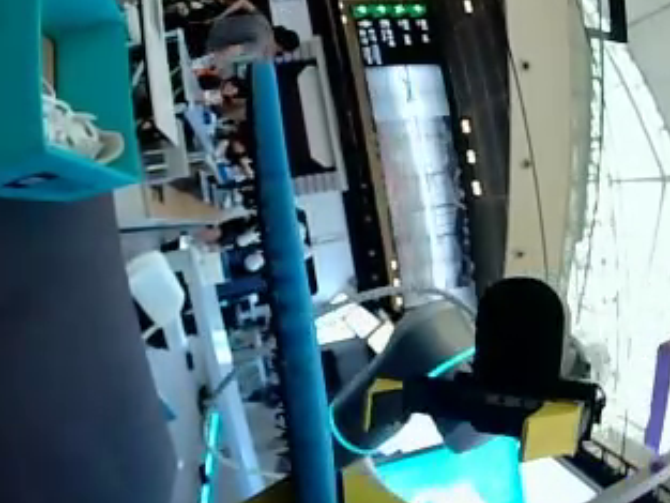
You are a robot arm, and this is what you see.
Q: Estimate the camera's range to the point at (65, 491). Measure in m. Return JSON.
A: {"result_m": 0.43}
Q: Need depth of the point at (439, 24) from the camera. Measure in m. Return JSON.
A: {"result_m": 6.89}
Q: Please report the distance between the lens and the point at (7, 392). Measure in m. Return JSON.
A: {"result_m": 0.38}
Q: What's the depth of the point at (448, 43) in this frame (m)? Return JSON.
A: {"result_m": 6.83}
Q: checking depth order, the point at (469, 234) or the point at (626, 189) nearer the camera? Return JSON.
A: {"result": "point at (626, 189)"}
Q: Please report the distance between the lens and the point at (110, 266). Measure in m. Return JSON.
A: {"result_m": 0.84}
